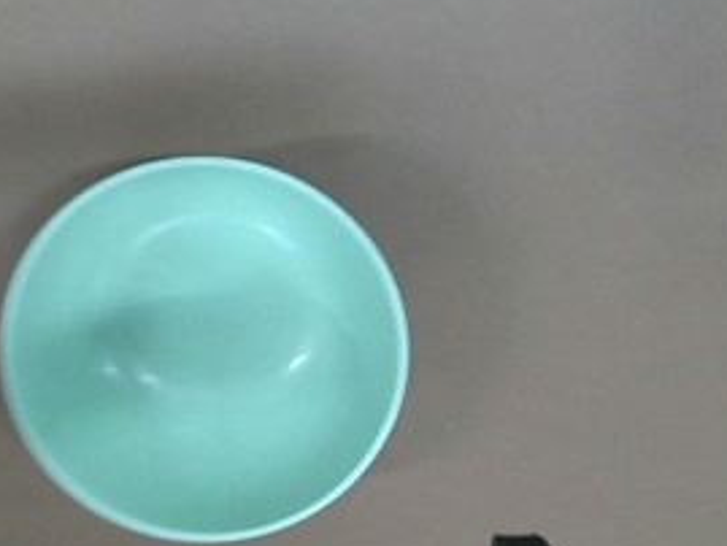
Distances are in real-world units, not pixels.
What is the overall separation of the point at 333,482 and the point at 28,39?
0.19 meters

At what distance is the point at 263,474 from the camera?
392mm

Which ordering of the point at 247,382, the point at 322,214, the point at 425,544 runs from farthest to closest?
the point at 425,544
the point at 247,382
the point at 322,214

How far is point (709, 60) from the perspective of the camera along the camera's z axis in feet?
1.28

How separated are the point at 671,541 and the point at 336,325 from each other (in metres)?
0.16

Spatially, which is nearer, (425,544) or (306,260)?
(306,260)

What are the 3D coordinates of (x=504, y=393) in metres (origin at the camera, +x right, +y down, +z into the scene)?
(0.054, 0.046, 0.421)

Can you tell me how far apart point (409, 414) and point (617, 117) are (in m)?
0.14

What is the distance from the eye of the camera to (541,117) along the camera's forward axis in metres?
0.39

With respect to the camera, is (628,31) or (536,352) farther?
(536,352)

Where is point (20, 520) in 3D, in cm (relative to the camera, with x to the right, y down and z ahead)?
(-13.8, 9.9, 41.9)

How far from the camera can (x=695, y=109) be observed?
39.5 centimetres

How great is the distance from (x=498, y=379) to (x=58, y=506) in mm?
182

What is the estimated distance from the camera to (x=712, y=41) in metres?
0.39

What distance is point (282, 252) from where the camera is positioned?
0.39 meters

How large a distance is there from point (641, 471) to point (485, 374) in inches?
2.95

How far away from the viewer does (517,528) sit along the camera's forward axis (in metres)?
0.44

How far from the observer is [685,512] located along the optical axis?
1.444ft

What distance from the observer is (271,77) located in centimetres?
37.9

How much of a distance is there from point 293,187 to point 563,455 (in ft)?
0.52

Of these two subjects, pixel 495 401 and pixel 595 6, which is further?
pixel 495 401

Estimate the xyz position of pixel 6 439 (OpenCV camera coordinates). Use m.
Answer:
(-0.141, 0.066, 0.409)

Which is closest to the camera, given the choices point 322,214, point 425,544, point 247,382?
point 322,214
